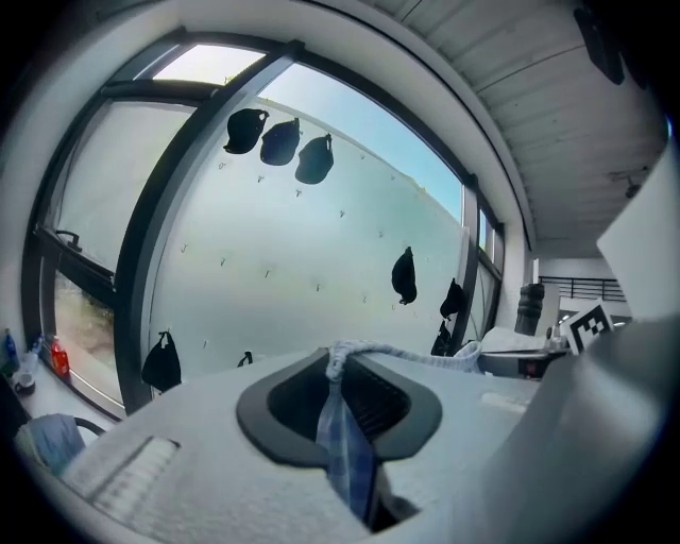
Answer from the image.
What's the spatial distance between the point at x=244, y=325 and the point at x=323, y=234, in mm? Roughly 440 mm in a straight line.
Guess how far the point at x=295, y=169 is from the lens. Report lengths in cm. That's 55.3 cm.
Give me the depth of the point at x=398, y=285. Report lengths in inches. Its depth is about 29.3 in.
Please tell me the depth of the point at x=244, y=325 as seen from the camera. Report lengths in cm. Roughly 50.0 cm.
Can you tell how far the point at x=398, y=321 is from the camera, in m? About 0.774 m.
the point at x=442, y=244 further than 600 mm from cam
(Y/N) Y
